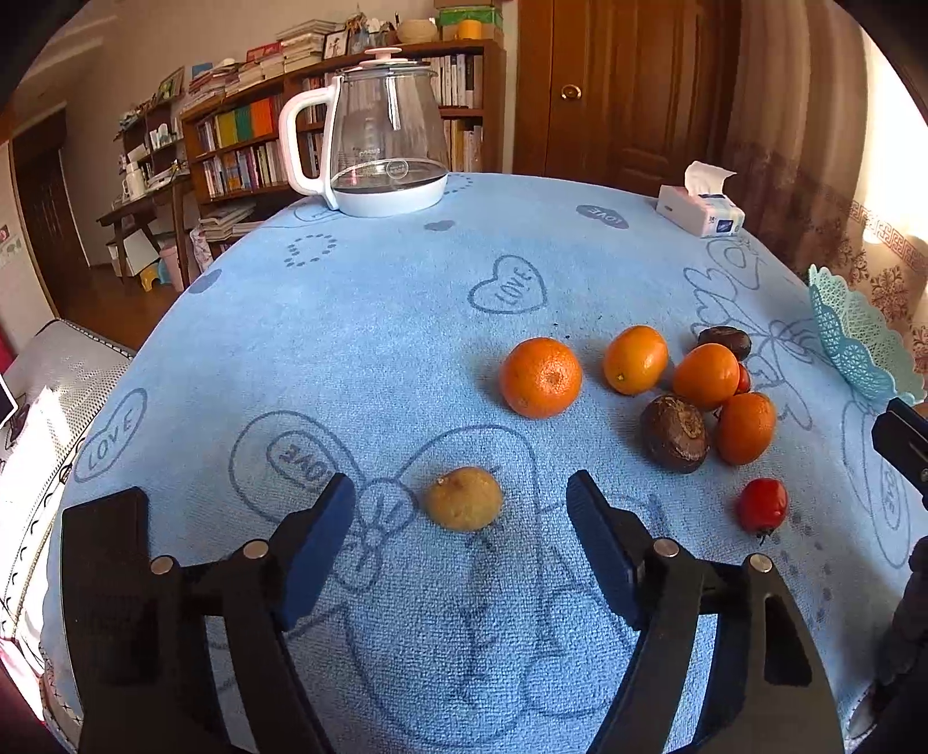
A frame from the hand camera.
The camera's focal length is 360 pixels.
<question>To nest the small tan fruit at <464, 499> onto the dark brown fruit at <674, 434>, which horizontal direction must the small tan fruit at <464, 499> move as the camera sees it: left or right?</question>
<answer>right</answer>
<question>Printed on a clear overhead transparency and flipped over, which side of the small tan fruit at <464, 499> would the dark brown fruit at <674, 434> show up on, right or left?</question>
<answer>left</answer>
